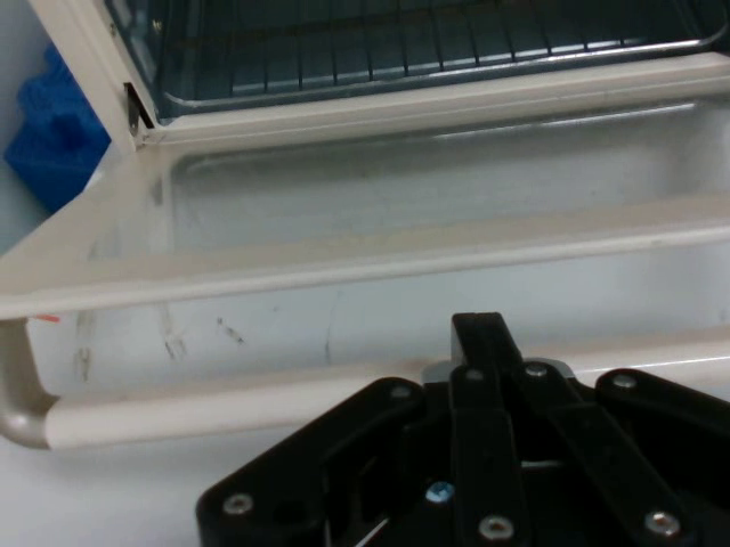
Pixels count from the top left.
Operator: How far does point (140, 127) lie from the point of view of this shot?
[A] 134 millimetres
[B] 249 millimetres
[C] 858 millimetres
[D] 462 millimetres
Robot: D
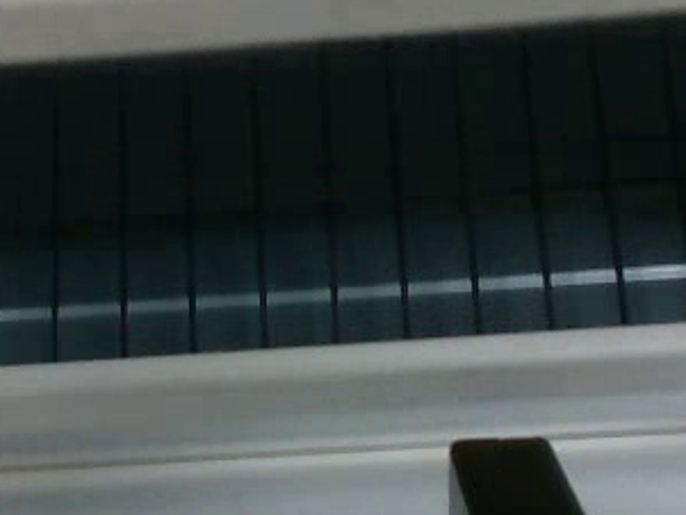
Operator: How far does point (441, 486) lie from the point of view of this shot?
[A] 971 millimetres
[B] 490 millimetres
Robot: B
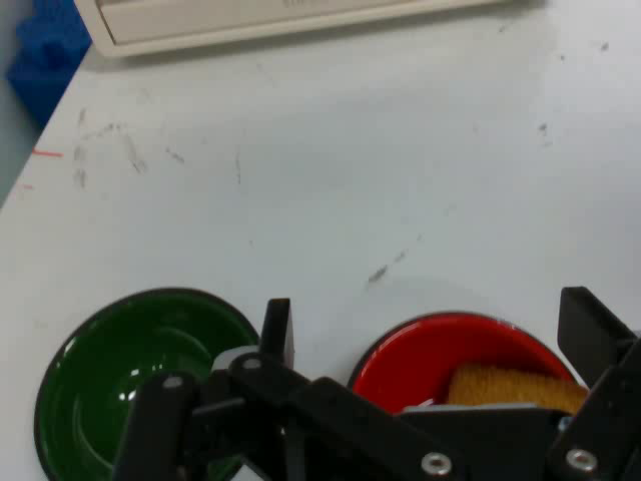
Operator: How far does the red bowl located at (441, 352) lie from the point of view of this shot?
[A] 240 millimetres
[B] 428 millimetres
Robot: B
